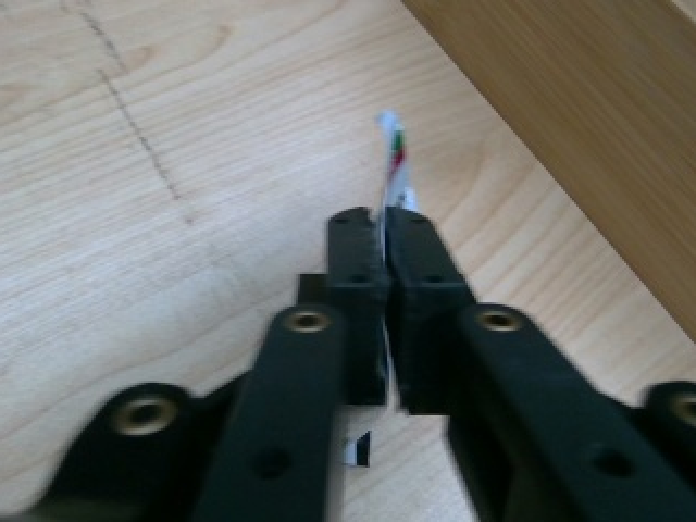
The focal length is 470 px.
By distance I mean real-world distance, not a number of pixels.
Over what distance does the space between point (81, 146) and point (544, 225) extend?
17.3 cm

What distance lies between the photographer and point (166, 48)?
18.6 cm

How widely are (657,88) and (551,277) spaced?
2.80 inches

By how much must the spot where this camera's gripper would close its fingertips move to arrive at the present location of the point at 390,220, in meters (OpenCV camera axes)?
(0.001, -0.012, 0.002)

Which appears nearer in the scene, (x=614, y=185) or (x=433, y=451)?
(x=433, y=451)

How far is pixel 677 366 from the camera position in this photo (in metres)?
0.174

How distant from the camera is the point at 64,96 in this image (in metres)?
0.167

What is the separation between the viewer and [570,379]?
63mm

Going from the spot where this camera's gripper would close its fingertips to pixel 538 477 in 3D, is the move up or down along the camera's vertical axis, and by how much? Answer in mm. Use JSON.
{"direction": "down", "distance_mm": 22}

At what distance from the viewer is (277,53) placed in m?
0.197

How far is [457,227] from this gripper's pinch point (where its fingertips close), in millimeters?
75

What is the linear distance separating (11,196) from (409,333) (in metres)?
0.138

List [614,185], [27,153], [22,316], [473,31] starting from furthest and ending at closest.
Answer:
[473,31]
[614,185]
[27,153]
[22,316]

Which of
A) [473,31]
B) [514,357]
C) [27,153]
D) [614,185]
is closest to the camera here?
[514,357]

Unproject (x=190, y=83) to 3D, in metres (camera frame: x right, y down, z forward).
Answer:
(-0.061, -0.068, 0.181)

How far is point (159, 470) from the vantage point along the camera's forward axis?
0.052m

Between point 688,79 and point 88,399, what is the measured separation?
0.655 feet

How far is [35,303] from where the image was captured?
13.7 cm

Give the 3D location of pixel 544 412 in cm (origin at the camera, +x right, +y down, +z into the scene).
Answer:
(2.4, 1.8, 5.7)

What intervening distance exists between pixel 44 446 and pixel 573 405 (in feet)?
0.425

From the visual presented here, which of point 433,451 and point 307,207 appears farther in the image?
point 307,207

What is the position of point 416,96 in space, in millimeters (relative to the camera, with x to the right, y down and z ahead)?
(29, -70, 203)

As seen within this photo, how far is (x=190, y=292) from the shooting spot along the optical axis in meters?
0.148

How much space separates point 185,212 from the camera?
15.8 centimetres

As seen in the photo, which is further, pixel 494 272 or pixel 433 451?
pixel 494 272

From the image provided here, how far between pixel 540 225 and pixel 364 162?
0.243 feet

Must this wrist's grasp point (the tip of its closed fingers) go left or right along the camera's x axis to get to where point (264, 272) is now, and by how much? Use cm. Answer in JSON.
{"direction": "left", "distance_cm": 3.6}
